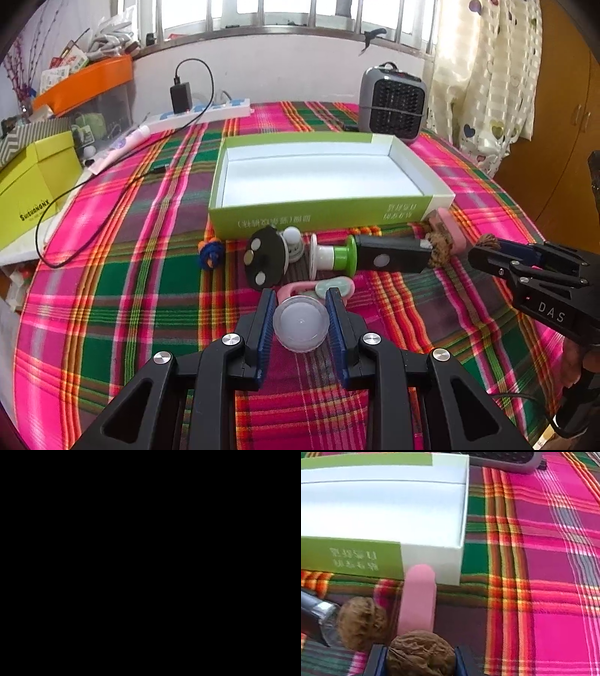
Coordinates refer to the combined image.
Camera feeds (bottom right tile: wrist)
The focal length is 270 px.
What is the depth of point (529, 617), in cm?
16.3
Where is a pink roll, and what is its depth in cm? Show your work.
Pixel: (417, 598)
Endpoints: (401, 598), (435, 601)
Size in pixels = sqrt((435 - 401)**2 + (601 - 598)**2) = 34 px
Physical size ~ 2.0 cm
Distance = focal length * physical size / size in pixels = 270 * 2.0 / 34 = 15.9 cm
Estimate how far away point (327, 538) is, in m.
0.175
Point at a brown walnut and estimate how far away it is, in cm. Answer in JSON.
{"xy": [421, 671], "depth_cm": 10.4}
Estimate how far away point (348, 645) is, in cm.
14.3
